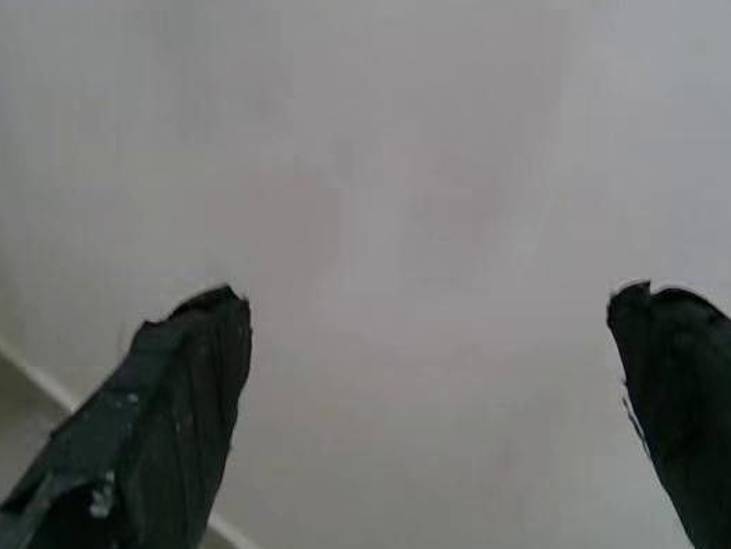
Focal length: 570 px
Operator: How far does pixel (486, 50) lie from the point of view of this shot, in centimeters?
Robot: 29.5 centimeters from the camera.
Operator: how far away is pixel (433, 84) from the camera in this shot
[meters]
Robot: Close to 0.319 meters.
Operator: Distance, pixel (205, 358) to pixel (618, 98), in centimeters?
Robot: Just about 26.1 centimeters.
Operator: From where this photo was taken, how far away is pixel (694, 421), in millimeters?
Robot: Depth: 77 millimeters.
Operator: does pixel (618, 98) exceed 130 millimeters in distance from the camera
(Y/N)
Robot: Y.
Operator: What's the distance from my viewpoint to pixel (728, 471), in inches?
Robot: Its depth is about 2.8 inches.
